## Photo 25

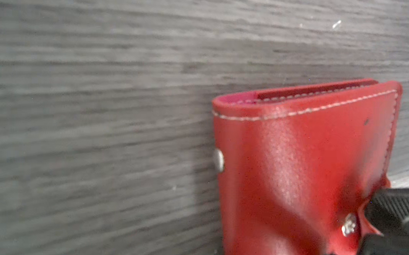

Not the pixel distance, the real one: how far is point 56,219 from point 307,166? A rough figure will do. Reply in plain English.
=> approx 7 cm
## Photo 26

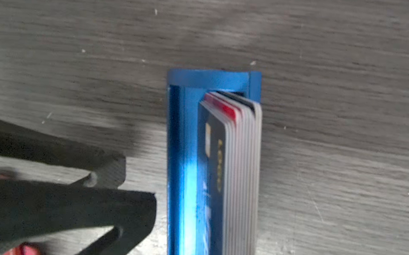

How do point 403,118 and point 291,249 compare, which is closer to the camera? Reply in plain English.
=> Point 403,118 sits closer.
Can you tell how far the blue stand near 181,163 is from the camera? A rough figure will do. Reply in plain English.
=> Approximately 13 cm.
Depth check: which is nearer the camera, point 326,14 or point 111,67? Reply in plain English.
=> I'd say point 326,14.
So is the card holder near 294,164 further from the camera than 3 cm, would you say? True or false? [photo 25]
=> true
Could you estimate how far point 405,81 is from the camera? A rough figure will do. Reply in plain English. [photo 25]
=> About 10 cm from the camera.
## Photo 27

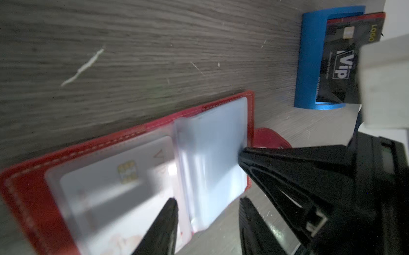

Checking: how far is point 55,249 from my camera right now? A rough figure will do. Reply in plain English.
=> That's 8 cm.
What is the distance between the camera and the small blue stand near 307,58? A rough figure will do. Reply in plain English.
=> It's 19 cm away.
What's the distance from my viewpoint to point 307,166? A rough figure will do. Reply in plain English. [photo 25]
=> Somewhere near 7 cm.
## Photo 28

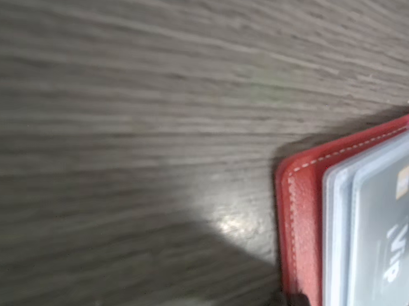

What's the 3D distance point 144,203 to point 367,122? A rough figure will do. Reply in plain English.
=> About 7 cm apart.
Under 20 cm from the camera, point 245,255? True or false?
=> true
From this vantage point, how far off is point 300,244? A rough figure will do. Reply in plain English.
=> Maybe 8 cm.
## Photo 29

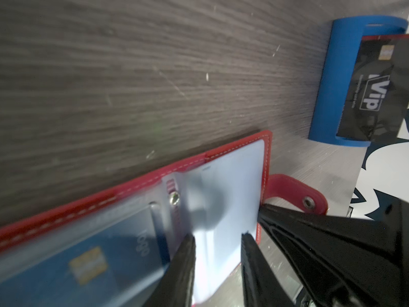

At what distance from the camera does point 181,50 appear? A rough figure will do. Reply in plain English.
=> Point 181,50 sits about 7 cm away.
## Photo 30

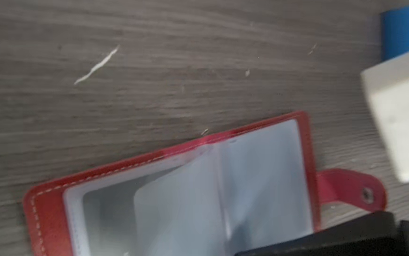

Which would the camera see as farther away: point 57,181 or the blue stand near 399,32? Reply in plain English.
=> The farther one is the blue stand near 399,32.
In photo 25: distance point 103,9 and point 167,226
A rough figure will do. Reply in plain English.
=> approx 6 cm
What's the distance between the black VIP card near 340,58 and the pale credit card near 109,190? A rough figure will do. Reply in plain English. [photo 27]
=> The distance is about 25 cm.
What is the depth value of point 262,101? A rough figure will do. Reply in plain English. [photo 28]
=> Roughly 7 cm.
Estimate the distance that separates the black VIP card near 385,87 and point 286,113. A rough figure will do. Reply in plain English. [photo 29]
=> They're about 9 cm apart.
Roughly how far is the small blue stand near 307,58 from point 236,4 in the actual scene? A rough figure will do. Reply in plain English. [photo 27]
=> About 13 cm apart.
